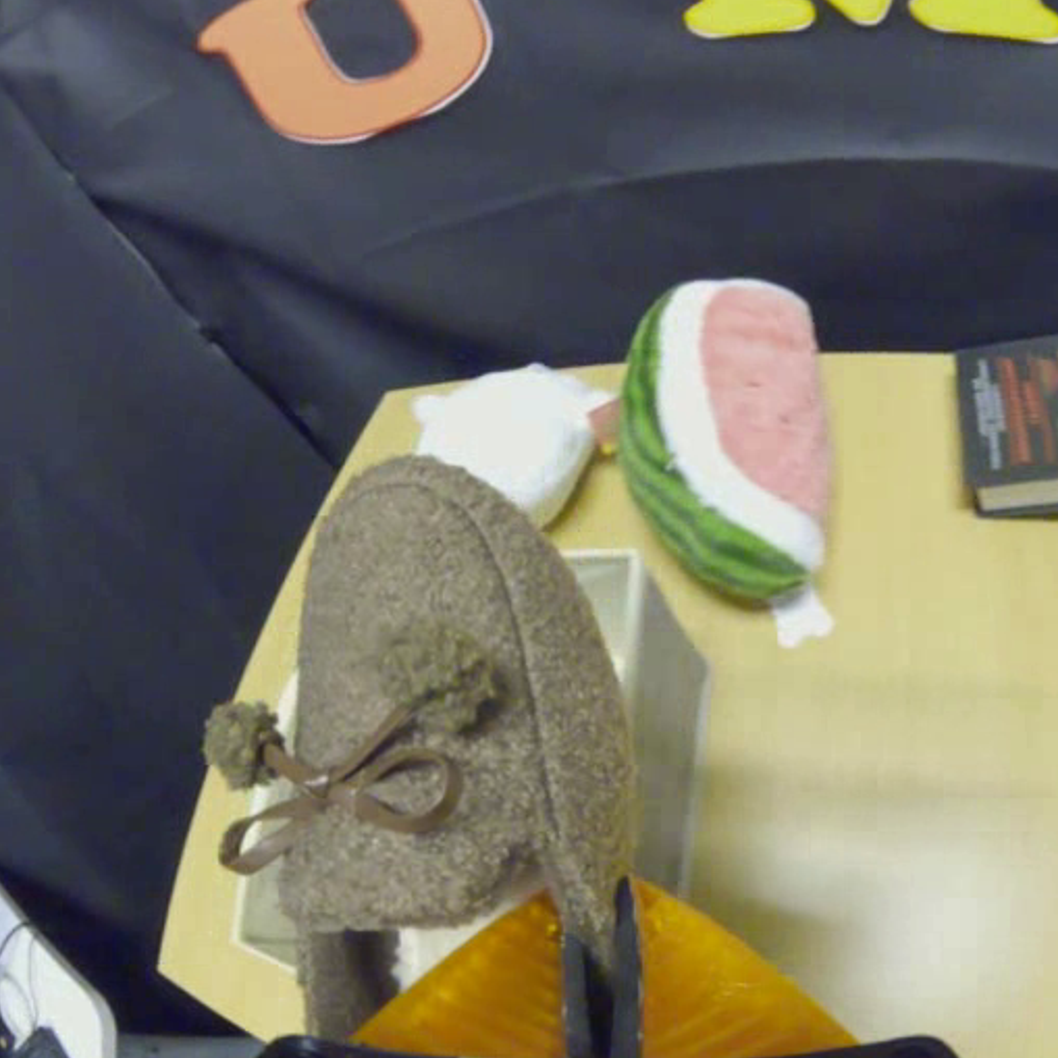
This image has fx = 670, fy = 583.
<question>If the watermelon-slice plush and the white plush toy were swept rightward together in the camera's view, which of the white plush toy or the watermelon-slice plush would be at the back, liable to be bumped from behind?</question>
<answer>the white plush toy</answer>
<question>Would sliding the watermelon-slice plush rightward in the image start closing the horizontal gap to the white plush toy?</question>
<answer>no</answer>
